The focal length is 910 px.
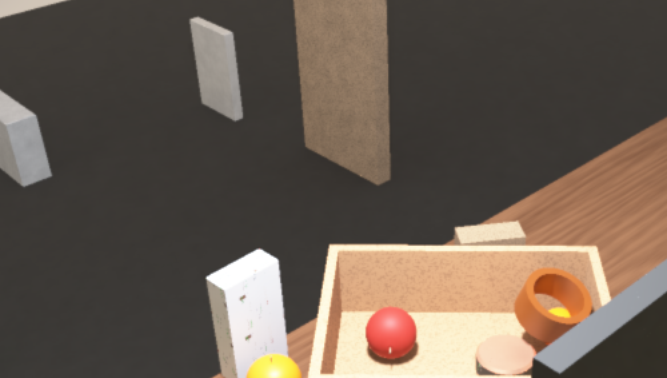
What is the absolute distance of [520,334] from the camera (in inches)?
53.31

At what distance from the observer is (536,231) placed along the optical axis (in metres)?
1.595

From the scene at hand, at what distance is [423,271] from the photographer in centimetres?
137.4

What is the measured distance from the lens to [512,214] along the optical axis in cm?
164.8

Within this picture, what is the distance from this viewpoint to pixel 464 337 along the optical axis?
4.451 ft

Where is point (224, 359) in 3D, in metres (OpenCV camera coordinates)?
(-0.153, 0.241, 1.293)

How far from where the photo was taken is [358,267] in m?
1.381

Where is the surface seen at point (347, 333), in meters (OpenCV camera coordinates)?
(0.021, 0.219, 1.381)

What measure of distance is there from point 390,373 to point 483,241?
282mm

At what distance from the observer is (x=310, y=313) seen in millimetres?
2943

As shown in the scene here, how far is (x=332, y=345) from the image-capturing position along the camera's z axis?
4.233 feet

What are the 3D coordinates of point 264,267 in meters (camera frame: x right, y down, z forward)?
(-0.093, 0.107, 1.245)

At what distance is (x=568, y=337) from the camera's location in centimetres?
54.3
